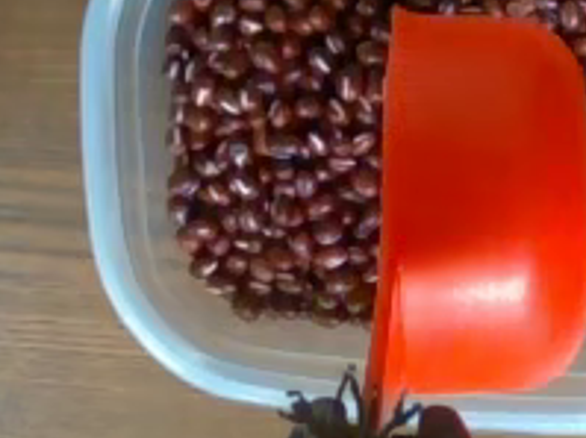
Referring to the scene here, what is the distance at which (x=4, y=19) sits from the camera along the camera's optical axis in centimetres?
30.6

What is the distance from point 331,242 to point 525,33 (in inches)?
4.13

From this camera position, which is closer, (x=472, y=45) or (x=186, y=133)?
(x=472, y=45)

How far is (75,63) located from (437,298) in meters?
0.21

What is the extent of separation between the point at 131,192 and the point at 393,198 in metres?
0.12

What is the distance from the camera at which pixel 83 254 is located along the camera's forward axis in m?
0.31

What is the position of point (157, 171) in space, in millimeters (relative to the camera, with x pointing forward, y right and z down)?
(231, -31, -12)

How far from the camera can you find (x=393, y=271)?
116 millimetres

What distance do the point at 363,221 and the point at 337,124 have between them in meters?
0.02

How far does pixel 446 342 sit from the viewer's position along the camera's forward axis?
0.12 meters

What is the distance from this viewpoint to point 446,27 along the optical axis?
0.420 ft

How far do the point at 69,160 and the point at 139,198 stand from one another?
0.296 feet

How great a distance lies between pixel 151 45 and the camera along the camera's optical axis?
0.22 metres

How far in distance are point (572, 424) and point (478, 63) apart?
0.329ft

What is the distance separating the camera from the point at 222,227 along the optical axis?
0.23m

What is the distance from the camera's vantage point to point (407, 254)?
0.12 m

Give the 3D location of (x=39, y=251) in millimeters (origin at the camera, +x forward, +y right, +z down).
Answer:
(319, -80, 9)

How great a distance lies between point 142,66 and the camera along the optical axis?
0.728 feet

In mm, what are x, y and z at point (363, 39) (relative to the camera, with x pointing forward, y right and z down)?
(215, 16, -41)
